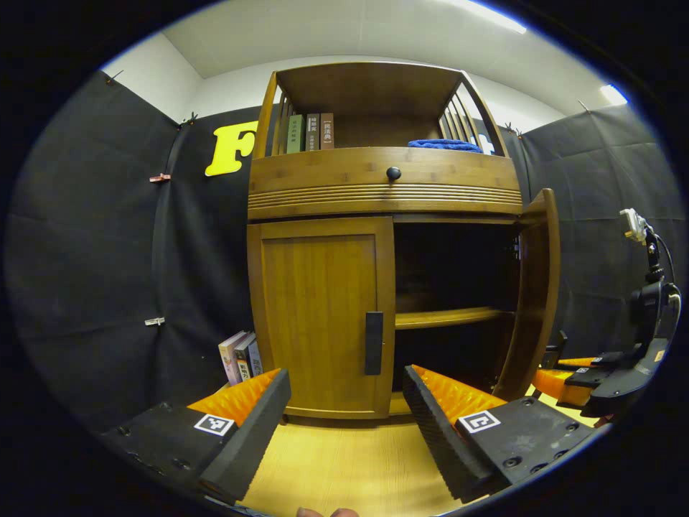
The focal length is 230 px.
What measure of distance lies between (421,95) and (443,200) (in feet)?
1.87

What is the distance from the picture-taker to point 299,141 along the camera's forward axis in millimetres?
618

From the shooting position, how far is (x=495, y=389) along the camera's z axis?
0.36 metres

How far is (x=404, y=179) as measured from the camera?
38.9 cm

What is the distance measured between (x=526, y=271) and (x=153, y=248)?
4.162ft

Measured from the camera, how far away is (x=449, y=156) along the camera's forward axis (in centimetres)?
37.6

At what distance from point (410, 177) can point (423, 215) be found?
0.09m

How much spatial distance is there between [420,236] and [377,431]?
68.0 cm

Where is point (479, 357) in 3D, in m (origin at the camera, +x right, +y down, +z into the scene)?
(0.384, 0.319, 0.515)

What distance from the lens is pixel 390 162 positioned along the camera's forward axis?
0.39 metres

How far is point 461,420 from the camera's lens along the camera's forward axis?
6.2 centimetres

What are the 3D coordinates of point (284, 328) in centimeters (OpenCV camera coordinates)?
(-11.9, 15.7, 42.4)

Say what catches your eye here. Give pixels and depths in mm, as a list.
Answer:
- dark vertical handle (373, 344): 376 mm
- shelf (449, 316): 422 mm
- blue cloth (446, 145): 453 mm
- wooden shoe cabinet (380, 190): 394 mm

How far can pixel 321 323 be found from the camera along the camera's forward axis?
0.42 metres

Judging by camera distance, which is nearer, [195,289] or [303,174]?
[303,174]

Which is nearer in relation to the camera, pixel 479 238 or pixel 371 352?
pixel 371 352

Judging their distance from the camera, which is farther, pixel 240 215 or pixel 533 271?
pixel 240 215

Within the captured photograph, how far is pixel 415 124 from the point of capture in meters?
0.76
